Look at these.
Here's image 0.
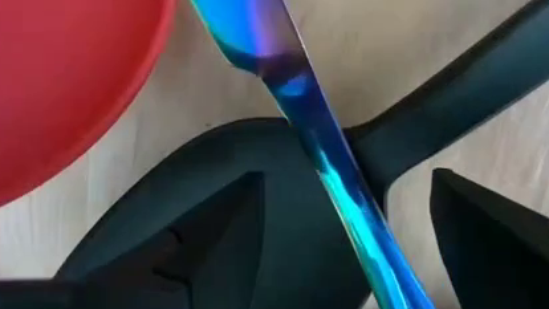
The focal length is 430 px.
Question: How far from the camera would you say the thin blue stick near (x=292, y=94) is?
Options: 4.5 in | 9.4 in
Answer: 4.5 in

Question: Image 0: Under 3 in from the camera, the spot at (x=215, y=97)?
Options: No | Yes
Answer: No

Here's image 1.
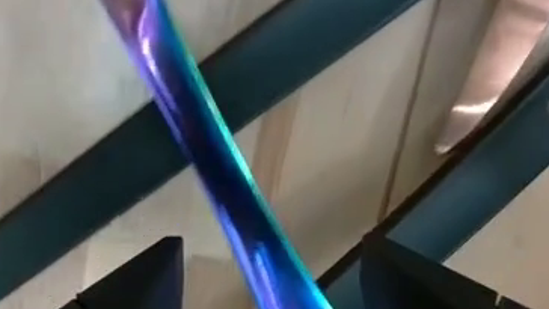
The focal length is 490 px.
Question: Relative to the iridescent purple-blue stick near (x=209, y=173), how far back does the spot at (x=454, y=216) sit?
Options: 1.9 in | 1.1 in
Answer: 1.1 in

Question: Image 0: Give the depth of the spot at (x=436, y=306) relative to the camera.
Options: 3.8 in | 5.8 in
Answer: 5.8 in

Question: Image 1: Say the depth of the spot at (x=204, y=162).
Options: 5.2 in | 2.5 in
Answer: 5.2 in

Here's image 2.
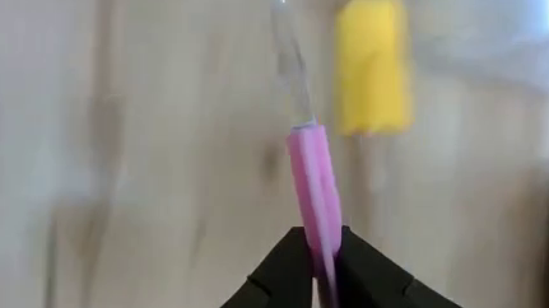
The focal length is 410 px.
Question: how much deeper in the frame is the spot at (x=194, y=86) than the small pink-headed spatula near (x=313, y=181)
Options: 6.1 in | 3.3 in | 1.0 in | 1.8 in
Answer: 3.3 in

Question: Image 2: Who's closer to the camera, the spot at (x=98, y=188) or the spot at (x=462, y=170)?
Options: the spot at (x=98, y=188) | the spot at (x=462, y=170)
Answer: the spot at (x=98, y=188)

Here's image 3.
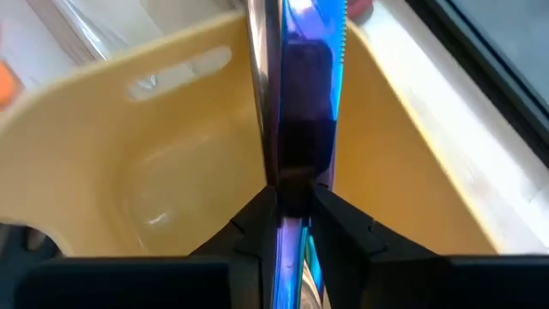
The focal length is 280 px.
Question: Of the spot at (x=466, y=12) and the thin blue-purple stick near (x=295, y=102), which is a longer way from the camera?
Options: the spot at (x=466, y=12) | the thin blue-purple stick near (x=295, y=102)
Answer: the spot at (x=466, y=12)

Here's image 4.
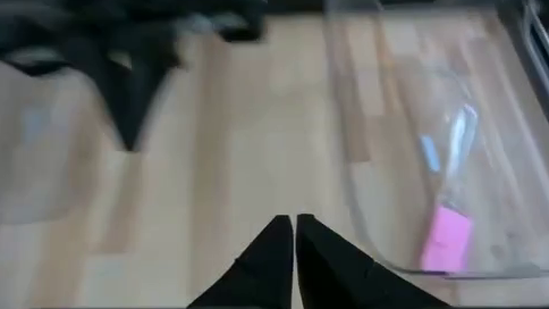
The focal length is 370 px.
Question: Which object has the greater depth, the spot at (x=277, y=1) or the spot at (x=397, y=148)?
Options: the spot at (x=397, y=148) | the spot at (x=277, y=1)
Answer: the spot at (x=277, y=1)

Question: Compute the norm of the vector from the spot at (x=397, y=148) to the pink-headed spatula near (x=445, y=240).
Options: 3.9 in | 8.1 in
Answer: 3.9 in

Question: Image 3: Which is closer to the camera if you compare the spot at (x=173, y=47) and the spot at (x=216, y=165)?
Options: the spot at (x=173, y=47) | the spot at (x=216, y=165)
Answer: the spot at (x=173, y=47)

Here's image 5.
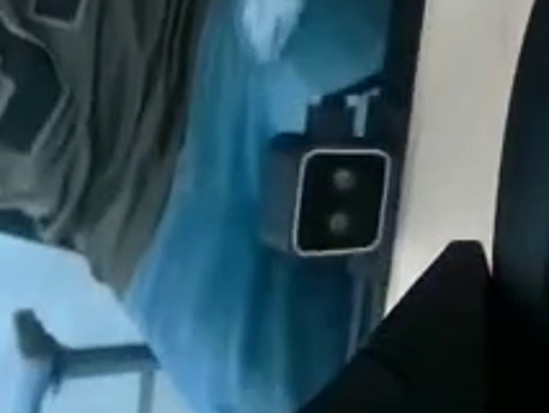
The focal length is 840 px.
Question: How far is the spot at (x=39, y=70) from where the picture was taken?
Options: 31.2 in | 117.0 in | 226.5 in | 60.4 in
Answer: 31.2 in

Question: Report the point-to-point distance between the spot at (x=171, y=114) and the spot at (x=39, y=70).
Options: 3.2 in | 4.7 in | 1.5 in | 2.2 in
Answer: 4.7 in

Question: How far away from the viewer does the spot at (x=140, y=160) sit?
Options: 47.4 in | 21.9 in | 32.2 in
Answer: 32.2 in

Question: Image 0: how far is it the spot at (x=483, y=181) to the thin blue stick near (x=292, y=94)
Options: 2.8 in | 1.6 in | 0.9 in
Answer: 2.8 in

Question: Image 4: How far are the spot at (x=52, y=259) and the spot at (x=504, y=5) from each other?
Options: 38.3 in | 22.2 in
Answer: 22.2 in

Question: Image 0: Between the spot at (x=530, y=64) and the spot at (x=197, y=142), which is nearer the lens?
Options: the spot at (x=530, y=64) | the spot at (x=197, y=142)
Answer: the spot at (x=530, y=64)

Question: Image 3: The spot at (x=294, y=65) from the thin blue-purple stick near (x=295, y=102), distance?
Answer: 0.5 in.

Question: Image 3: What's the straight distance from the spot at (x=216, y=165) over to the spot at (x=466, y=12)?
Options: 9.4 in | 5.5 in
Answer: 9.4 in

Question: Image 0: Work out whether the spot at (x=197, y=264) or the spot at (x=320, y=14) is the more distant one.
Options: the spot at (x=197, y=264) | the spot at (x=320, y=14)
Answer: the spot at (x=320, y=14)

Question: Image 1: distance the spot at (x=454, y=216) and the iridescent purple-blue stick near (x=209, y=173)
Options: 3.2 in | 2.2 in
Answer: 3.2 in

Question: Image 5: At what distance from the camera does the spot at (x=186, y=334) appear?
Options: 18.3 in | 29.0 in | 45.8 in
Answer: 29.0 in

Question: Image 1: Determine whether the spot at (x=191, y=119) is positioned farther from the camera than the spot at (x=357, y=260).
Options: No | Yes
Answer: No

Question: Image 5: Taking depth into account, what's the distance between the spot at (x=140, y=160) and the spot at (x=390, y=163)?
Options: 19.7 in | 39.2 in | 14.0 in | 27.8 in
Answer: 19.7 in

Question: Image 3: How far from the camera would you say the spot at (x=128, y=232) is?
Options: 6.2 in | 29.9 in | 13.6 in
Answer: 6.2 in

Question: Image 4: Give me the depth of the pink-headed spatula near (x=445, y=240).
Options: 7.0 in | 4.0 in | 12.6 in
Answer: 12.6 in

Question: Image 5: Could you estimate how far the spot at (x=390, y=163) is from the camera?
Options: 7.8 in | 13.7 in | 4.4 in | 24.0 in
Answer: 13.7 in

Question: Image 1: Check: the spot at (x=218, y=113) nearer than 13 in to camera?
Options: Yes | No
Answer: Yes

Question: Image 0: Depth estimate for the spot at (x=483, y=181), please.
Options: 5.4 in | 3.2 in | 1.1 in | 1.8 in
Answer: 5.4 in

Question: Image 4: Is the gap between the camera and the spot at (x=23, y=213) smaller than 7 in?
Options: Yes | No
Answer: No

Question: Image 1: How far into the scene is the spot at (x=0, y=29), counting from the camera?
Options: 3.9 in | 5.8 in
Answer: 5.8 in

